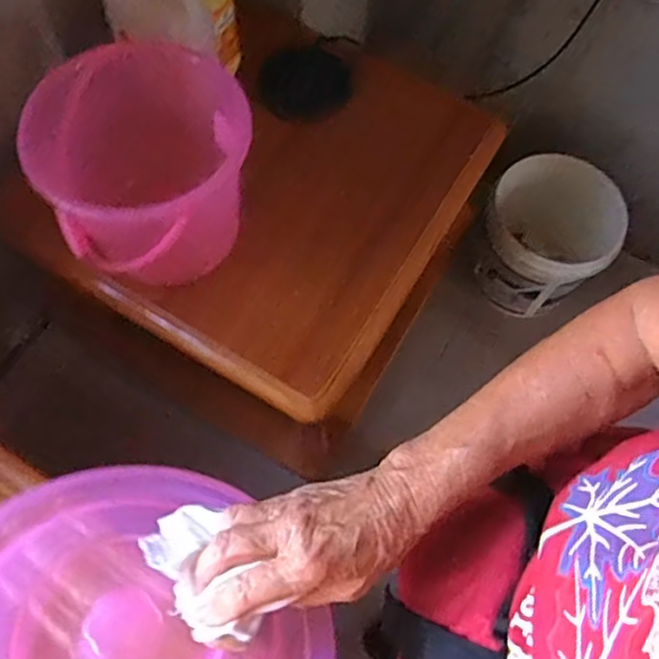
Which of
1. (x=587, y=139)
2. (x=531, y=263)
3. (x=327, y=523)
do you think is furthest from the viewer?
(x=587, y=139)

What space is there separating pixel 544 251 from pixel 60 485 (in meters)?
1.222

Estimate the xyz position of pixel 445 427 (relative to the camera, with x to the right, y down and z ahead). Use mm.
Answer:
(71, 60, 395)

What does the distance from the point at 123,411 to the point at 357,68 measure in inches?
29.48

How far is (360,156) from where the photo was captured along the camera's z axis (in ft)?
3.663

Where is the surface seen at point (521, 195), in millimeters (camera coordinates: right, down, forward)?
(402, -280, 1335)

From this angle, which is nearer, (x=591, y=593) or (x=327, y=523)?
(x=591, y=593)

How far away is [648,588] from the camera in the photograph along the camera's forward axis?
0.820 ft

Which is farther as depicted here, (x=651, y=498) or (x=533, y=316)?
(x=533, y=316)

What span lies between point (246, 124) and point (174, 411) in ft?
2.231

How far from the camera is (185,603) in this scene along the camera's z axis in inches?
15.21

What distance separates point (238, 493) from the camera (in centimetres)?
48.3

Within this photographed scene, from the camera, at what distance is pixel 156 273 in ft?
2.713

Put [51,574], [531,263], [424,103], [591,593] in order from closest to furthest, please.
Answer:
[591,593]
[51,574]
[424,103]
[531,263]

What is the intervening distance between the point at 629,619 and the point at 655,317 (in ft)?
0.561

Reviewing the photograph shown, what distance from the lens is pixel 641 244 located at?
1420 mm

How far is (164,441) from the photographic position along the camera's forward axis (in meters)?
1.248

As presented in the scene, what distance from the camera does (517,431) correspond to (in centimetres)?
37.9

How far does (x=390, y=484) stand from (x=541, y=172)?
106.9 centimetres

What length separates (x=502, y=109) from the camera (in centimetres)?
128.3

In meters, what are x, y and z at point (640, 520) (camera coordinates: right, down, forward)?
(0.136, 0.083, 0.280)

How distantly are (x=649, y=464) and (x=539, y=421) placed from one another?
8.8 cm

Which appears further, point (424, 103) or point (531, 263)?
point (531, 263)
